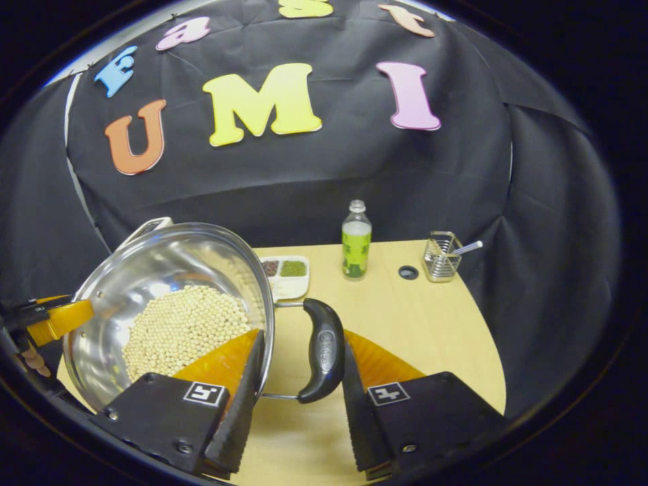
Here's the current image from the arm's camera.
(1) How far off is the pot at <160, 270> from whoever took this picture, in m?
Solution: 0.207 meters.
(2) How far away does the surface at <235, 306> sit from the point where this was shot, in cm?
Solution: 19.7 centimeters.
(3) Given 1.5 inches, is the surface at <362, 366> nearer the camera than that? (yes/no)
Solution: No.
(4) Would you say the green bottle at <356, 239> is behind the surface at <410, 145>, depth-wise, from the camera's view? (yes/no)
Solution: No.
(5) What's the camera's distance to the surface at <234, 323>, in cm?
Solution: 18.3 centimeters.
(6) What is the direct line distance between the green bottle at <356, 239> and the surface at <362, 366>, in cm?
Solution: 36.8 centimeters.
